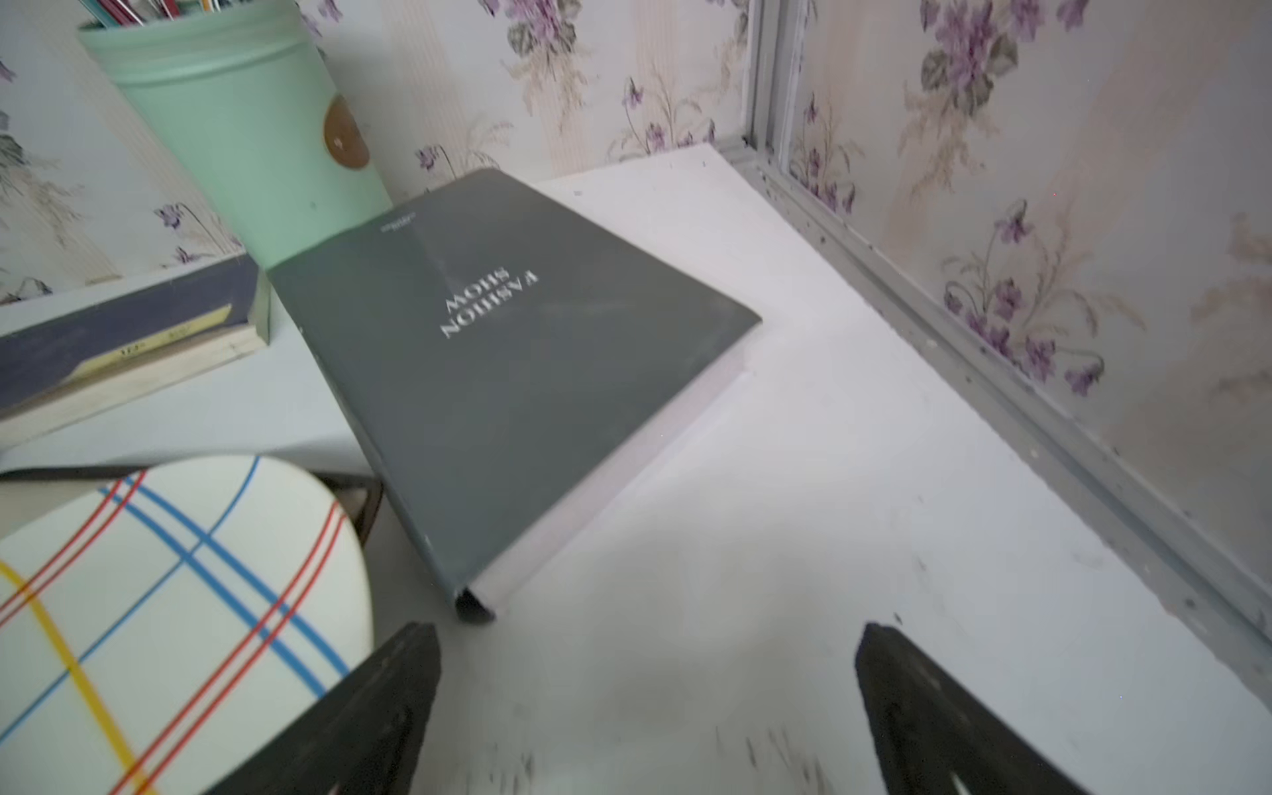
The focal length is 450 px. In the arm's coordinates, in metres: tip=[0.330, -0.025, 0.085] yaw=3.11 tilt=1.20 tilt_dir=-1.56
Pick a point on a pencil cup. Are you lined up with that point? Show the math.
Pencil cup: at (222, 78)
Spot straight below the gripper: (663, 720)
Error right in the image ≈ -0.230 m
Error up in the image ≈ 0.255 m
Image right, in the arm's axes = (cos(yaw), sin(yaw)) = (cos(3.11), sin(3.11)) = (-1.000, 0.032)
Image up, in the arm's axes = (-sin(yaw), cos(yaw)) = (-0.032, -1.000)
Move = error right · image right + error up · image up = -0.230 · (-1.000, 0.032) + 0.255 · (-0.032, -1.000) = (0.222, -0.262) m
New position = tip + move = (0.330, -0.025) + (0.222, -0.262) = (0.552, -0.287) m
Distance to move = √(0.222² + (-0.262)²) = 0.343 m
Lined up (within 0.02 m)? 0.343 ≥ 0.02, so no
